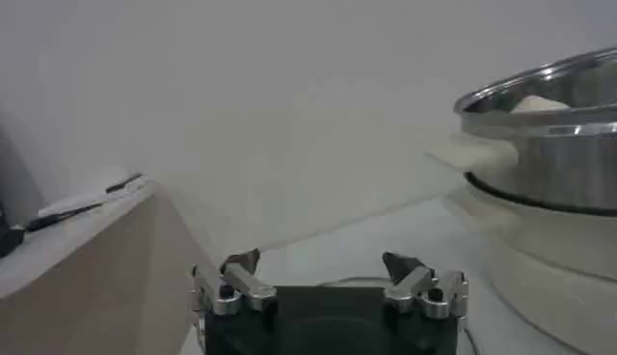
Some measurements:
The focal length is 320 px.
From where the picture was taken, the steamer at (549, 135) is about 0.22 metres away.
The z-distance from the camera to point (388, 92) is 0.59 metres.
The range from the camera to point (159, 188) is 0.62 metres.
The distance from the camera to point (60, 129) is 0.58 metres.
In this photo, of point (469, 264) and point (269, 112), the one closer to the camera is point (469, 264).
